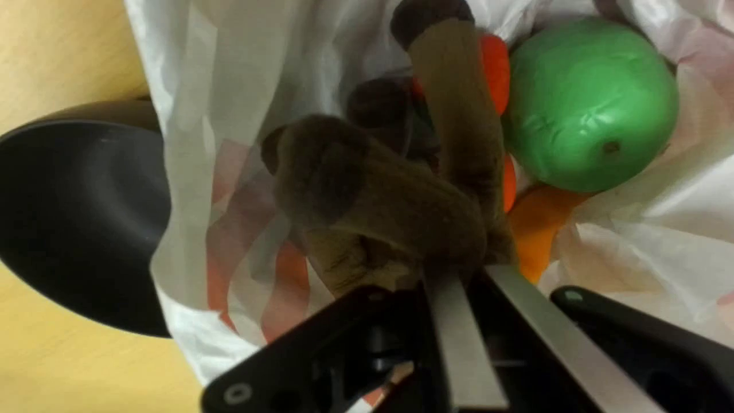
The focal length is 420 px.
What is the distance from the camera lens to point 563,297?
0.126 metres

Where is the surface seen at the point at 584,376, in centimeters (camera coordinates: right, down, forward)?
(4.1, 3.2, 8.1)

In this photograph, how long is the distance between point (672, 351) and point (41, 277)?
324mm

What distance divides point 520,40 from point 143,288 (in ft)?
0.952

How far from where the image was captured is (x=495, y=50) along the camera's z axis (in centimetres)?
18.7

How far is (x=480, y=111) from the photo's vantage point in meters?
0.137

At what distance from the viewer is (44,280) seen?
0.266 metres

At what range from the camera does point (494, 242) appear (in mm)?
139

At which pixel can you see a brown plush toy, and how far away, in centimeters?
(396, 201), 11.2 centimeters

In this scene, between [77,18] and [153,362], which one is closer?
[77,18]

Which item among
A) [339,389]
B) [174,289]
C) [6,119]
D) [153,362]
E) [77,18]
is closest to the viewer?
[339,389]

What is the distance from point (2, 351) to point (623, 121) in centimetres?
57.5

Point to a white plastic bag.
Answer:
[188, 172]

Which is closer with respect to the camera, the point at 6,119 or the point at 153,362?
the point at 6,119

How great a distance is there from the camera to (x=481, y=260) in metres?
0.129

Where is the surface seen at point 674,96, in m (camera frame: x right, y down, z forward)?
(0.130, -0.048, 0.180)

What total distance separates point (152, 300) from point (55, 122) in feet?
0.499

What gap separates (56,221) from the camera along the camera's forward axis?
270 millimetres

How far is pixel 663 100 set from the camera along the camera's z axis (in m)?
0.177
